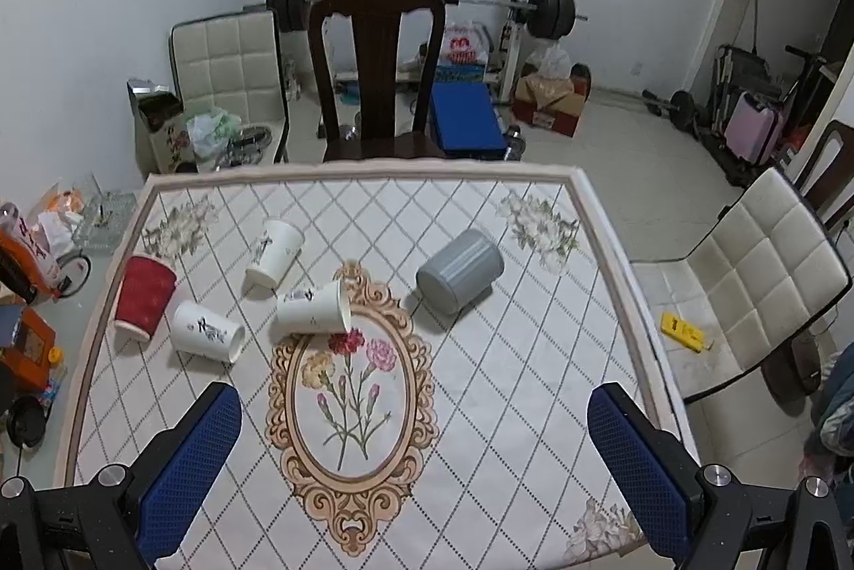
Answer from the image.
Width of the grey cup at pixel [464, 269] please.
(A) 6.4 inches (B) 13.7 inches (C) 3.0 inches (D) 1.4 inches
(C)

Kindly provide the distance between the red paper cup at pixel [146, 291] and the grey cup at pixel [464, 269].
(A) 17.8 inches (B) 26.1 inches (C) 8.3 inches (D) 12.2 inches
(A)

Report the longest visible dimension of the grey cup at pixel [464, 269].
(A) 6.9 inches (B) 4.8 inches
(B)

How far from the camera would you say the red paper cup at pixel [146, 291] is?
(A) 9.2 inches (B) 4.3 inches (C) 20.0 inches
(C)

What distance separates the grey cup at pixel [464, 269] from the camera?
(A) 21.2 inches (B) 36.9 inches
(A)

